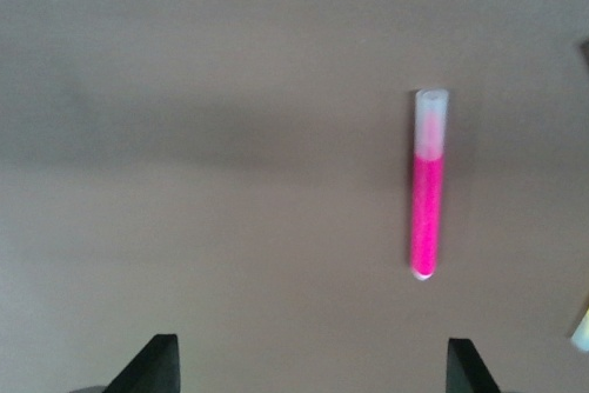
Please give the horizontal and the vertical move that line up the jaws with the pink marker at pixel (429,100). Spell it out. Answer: Right by five centimetres; up by ten centimetres.
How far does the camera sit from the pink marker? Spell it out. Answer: Twenty-three centimetres.
